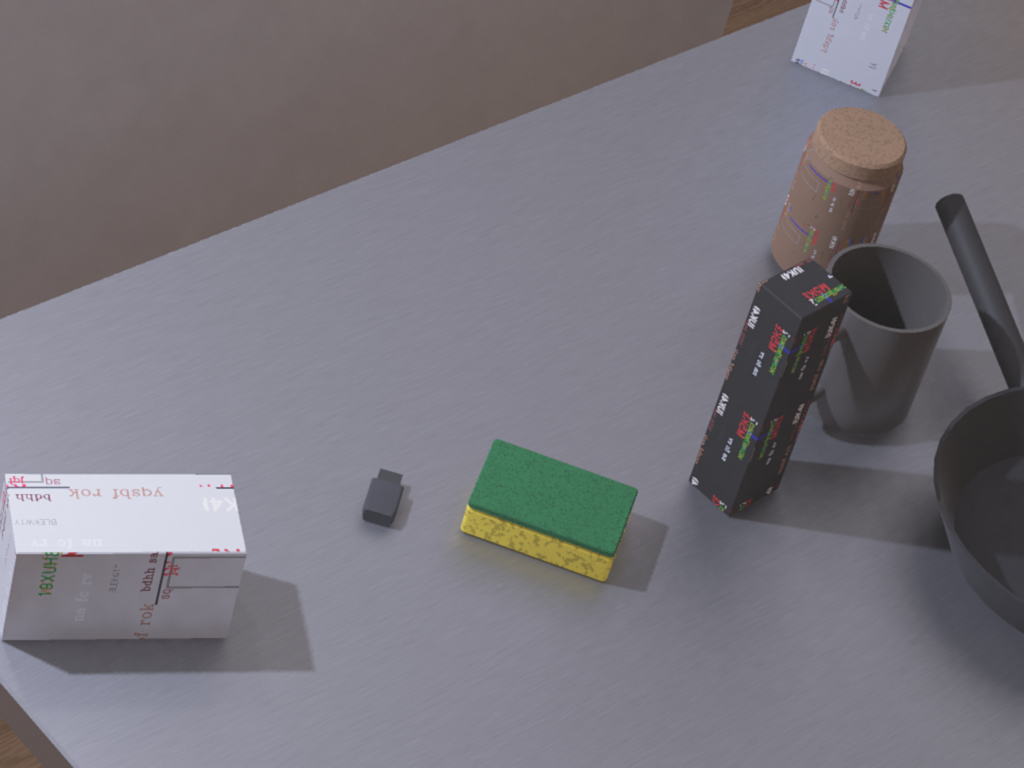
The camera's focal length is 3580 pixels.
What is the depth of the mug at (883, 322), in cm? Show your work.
True size: about 13.0 cm
Edge pixels: (869, 434), (894, 247)
Apparent size = sqrt((894 - 869)^2 + (434 - 247)^2) = 189 px
Distance from the camera = focal length * true size / apparent size = 3580 * 13.0 / 189 = 246.2 cm
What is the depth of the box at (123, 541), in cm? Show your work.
True size: about 10.0 cm
Edge pixels: (123, 475), (123, 638)
Apparent size = 638 - 475 = 163 px
Distance from the camera = focal length * true size / apparent size = 3580 * 10.0 / 163 = 219.6 cm
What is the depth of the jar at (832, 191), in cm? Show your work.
True size: about 7.0 cm
Edge pixels: (794, 178), (887, 211)
Apparent size = sqrt((887 - 794)^2 + (211 - 178)^2) = 99 px
Distance from the camera = focal length * true size / apparent size = 3580 * 7.0 / 99 = 253.1 cm
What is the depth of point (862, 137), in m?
2.501
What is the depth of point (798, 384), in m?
2.314
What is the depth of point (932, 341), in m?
2.420
